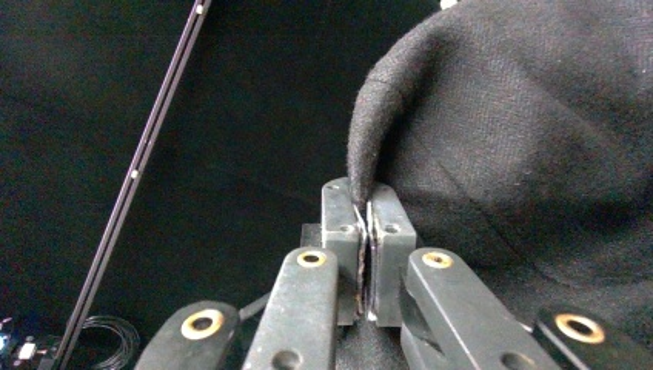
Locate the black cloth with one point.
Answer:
[495, 139]

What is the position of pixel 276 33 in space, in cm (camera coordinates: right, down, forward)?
(-15.5, -47.4, 104.5)

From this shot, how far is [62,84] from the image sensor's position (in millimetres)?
893

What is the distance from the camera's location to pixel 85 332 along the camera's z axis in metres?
1.146

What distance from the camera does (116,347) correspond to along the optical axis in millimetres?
1194

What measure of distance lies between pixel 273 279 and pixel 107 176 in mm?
678

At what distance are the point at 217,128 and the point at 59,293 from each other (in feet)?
2.371

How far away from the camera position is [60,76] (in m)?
0.886

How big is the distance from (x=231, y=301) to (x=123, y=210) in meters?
0.531

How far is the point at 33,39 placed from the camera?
0.848 metres

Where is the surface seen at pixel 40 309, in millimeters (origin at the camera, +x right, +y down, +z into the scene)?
(-901, 393, 1050)

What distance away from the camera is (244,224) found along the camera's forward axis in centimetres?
120.5

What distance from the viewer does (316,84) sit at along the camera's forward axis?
113.2 cm

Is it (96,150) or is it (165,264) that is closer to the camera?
(96,150)

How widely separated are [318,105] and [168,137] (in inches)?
19.40

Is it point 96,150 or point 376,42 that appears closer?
point 96,150

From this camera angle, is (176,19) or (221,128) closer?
(176,19)

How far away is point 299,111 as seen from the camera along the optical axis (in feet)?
3.748
